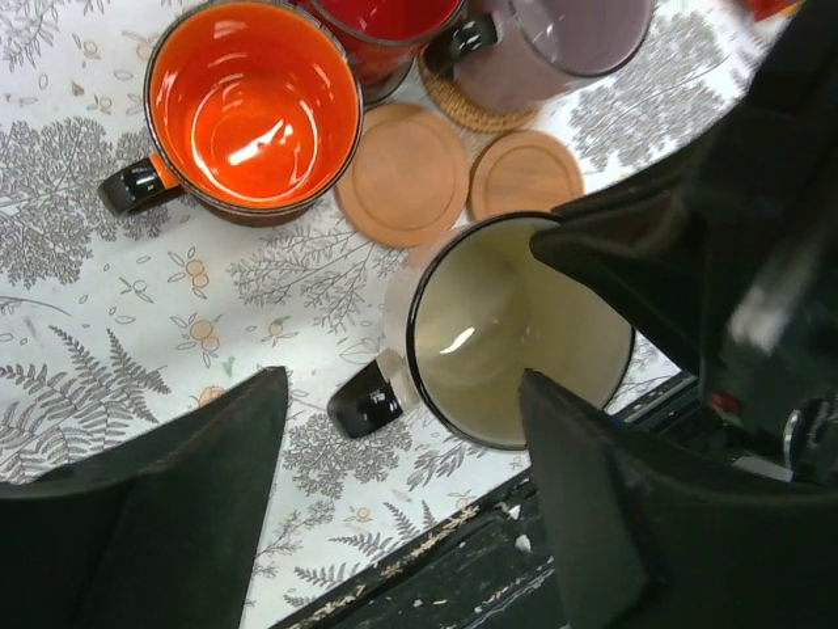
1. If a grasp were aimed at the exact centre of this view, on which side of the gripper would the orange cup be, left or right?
Left.
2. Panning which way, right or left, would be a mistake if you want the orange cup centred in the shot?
Right.
